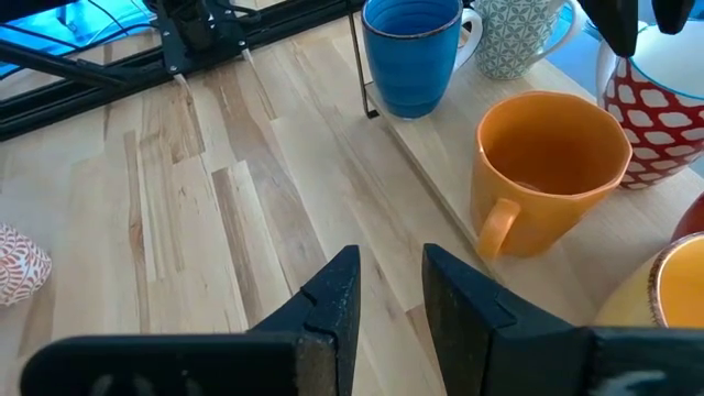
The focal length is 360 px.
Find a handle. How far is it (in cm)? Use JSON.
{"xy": [504, 212], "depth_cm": 20.9}
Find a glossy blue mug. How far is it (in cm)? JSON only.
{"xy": [416, 69], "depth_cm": 31.0}
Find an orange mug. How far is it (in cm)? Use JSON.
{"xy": [553, 146], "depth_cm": 26.1}
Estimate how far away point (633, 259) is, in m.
0.27
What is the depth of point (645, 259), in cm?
26.5
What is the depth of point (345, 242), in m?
0.36
